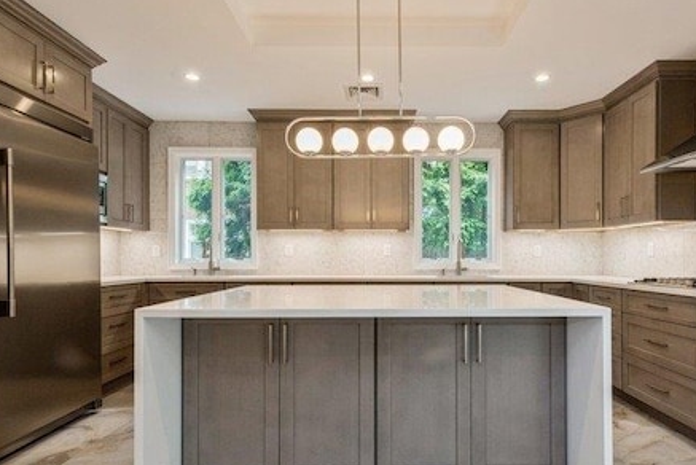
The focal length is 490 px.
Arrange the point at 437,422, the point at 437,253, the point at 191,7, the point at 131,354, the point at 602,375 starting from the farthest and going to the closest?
the point at 437,253, the point at 131,354, the point at 191,7, the point at 437,422, the point at 602,375

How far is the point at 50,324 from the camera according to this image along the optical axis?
2.98 meters

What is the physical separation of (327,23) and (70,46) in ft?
5.42

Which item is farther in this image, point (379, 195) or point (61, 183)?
point (379, 195)

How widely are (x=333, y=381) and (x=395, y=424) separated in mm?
330

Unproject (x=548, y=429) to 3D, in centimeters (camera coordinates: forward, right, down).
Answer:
(208, 88, 86)

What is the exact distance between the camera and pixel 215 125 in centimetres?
528

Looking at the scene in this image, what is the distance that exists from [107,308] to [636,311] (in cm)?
391

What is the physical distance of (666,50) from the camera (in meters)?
3.36

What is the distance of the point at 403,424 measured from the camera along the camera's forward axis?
2121 millimetres

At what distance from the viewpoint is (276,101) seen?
4.58 m

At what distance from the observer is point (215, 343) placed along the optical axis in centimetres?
217

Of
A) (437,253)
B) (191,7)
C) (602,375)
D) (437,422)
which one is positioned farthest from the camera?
(437,253)

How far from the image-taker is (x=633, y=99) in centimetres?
395

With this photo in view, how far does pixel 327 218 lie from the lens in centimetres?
482

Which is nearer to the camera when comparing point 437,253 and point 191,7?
point 191,7

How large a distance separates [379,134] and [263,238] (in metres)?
2.78

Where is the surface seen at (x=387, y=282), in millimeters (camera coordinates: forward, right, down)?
(4673, 385, 482)

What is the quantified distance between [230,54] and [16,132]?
1.42 m

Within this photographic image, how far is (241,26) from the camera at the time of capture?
10.4 ft

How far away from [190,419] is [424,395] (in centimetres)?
103

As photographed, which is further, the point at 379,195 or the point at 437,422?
the point at 379,195

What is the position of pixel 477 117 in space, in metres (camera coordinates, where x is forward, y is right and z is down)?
(5.03, 1.32, -1.17)
